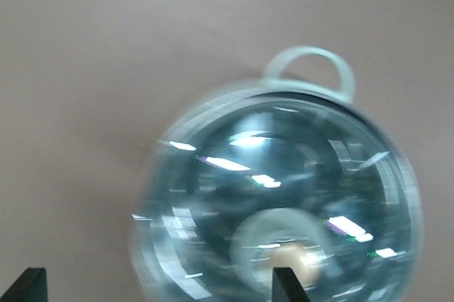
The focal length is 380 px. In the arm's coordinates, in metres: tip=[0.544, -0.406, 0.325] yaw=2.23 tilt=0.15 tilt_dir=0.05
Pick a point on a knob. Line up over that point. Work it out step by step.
Knob: at (298, 260)
Spot straight below the gripper: (190, 158)
Error right in the picture ≈ 0.086 m
Error up in the picture ≈ -0.064 m
Picture right, in the arm's axes = (cos(yaw), sin(yaw)) = (cos(2.23), sin(2.23)) = (-0.612, 0.790)
Picture up, in the arm's axes = (-sin(yaw), cos(yaw)) = (-0.790, -0.612)
Move = error right × picture right + error up × picture up = 0.086 × (-0.612, 0.790) + (-0.064) × (-0.790, -0.612) = (-0.002, 0.107) m
Target = tip + move = (0.544, -0.406) + (-0.002, 0.107) = (0.542, -0.299) m
Length of the move = √((-0.002)² + 0.107²) = 0.107 m
Already lined up (within 0.02 m)? 0.107 ≥ 0.02, so no
